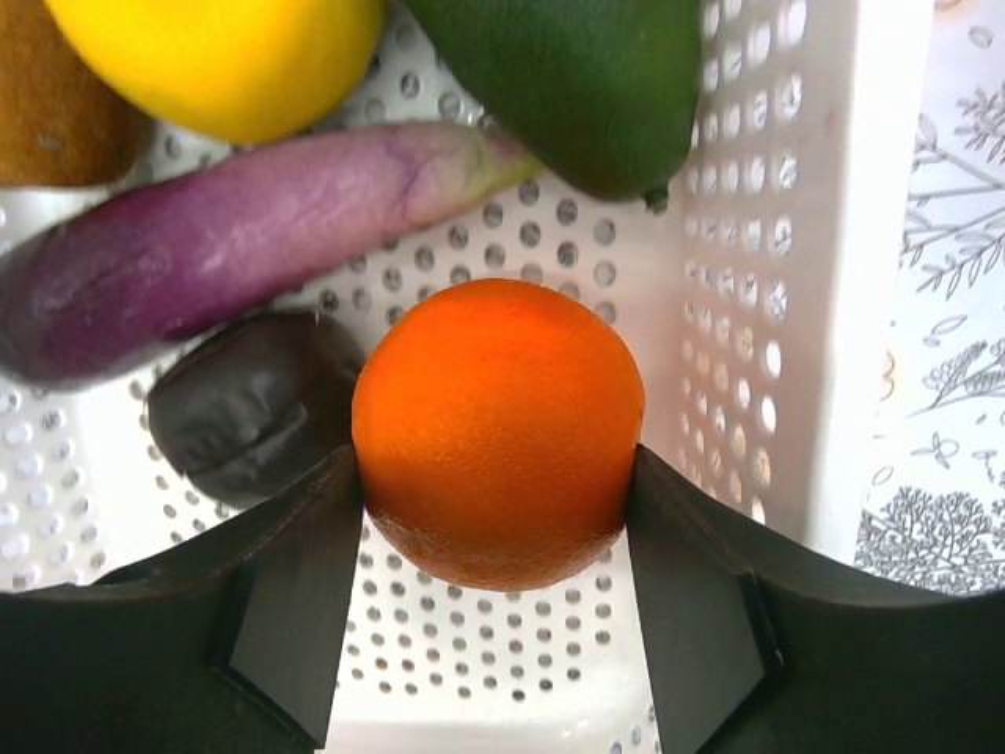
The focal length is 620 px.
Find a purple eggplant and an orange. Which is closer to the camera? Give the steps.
Purple eggplant: pixel (236, 244), depth ≈ 14.9 cm
Orange: pixel (497, 428), depth ≈ 12.2 cm
Compare the depths: 12.2 < 14.9
Closer to the camera: orange
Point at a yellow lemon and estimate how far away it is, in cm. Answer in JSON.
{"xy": [220, 55], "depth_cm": 12.1}
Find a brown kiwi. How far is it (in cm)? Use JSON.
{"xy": [55, 110], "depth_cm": 14.5}
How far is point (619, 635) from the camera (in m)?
0.22
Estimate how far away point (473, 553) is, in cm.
13.1
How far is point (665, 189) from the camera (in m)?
0.15
